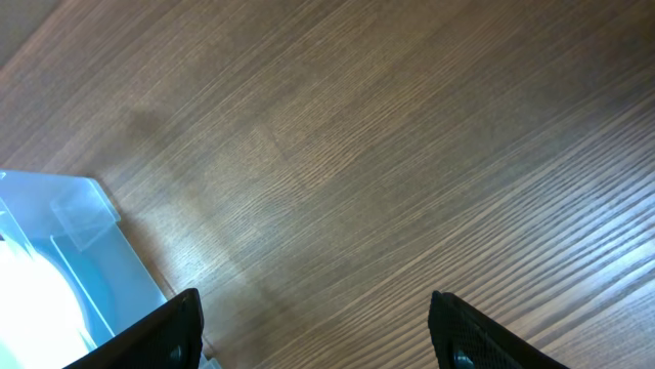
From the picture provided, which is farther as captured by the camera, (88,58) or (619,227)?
(88,58)

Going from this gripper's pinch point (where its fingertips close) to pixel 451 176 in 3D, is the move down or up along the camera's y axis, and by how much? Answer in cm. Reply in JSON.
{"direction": "up", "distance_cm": 4.2}

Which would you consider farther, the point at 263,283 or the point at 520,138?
the point at 263,283

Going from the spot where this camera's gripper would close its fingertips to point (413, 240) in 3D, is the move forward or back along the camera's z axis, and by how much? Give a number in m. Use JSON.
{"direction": "forward", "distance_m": 0.251}

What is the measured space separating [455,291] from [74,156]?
48.2cm

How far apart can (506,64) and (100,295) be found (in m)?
0.47

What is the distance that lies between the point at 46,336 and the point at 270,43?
0.47 m

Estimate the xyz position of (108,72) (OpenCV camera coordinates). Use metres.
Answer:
(-0.265, -0.137, 0.405)

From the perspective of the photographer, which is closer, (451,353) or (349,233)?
(451,353)

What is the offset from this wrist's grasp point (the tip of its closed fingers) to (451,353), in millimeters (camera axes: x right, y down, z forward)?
(32, 8, -11)

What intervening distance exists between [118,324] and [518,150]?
0.44 metres

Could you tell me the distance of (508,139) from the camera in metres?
0.33

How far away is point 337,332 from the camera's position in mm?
364

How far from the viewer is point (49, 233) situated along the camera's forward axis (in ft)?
1.05

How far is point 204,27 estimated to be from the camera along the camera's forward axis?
380 mm

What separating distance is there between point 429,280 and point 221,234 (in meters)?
0.23

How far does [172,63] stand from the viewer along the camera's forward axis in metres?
0.39

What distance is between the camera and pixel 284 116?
36.6 cm

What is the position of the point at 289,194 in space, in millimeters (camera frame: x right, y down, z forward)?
(-39, 12, 368)

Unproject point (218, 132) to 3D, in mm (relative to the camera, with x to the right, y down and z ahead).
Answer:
(-122, -58, 381)

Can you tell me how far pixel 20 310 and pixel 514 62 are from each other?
656 mm

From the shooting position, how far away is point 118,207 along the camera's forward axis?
408 millimetres

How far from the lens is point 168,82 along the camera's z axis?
39.1 cm

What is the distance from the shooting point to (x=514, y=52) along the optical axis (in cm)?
32.2

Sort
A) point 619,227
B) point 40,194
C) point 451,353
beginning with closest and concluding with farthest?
point 451,353, point 619,227, point 40,194

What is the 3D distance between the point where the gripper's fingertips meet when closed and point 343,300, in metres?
0.28

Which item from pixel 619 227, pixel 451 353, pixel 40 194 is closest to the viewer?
pixel 451 353
